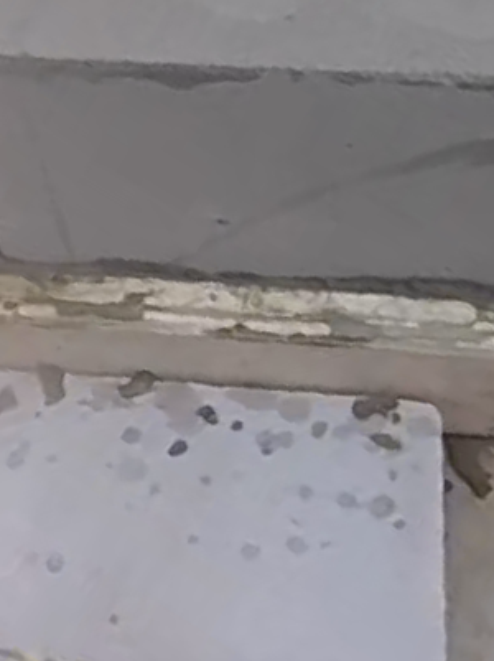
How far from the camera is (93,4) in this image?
444 mm

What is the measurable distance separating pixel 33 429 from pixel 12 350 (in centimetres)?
5.0

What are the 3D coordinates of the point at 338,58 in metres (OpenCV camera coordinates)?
(0.038, -0.111, 0.430)

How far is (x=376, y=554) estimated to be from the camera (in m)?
0.58

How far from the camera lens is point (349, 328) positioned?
56.9cm

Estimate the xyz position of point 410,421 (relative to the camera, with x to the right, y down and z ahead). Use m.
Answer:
(0.091, 0.049, 0.613)

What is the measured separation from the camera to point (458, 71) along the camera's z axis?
1.406 ft

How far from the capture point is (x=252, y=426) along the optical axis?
0.61 m

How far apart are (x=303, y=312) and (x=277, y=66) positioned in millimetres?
172

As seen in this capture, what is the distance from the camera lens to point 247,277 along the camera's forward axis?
585 millimetres

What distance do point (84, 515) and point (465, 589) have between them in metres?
0.23

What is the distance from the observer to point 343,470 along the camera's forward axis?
596 mm

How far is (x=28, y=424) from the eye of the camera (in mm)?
611

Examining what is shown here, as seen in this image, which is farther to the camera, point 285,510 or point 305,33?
point 285,510

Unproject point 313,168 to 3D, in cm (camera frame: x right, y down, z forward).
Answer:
(3.1, -7.5, 49.1)

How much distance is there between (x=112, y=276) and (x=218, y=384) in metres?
0.09

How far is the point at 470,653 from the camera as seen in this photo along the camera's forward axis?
2.070ft

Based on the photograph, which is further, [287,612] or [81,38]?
[287,612]

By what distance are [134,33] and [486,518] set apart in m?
0.38

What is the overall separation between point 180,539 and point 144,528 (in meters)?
0.02

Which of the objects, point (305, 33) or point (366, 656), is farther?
point (366, 656)
